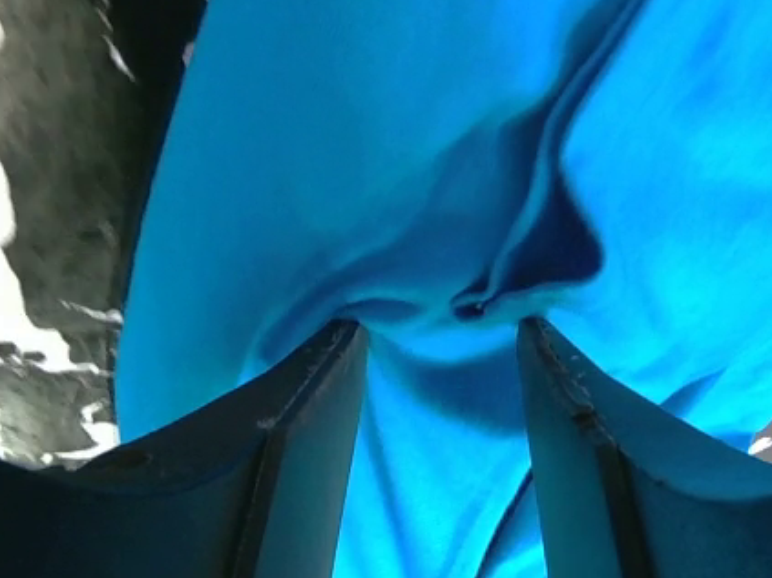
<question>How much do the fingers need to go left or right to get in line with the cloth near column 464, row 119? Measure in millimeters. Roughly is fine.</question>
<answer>right: 5 millimeters</answer>
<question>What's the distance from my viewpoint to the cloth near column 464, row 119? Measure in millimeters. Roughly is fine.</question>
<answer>around 126 millimeters</answer>
